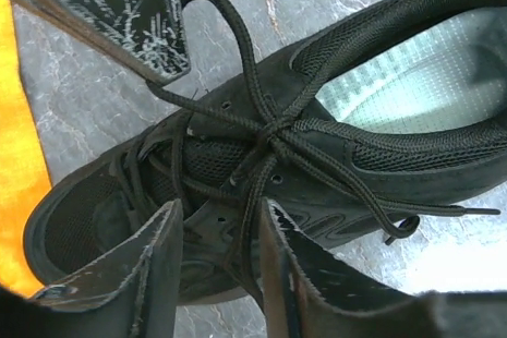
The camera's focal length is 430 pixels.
<question>Am I to the right of the shoe at (x=395, y=115), meaning I should slide left? Answer yes or no.</question>
<answer>No</answer>
<question>Approach-axis distance from fingertips to the shoe at (x=395, y=115), please. Roughly is fine. Write numbers in words.</question>
<answer>Two inches</answer>
<question>Is the pale insole at (x=460, y=71) leftward or rightward of the gripper?</question>
<answer>Right</answer>
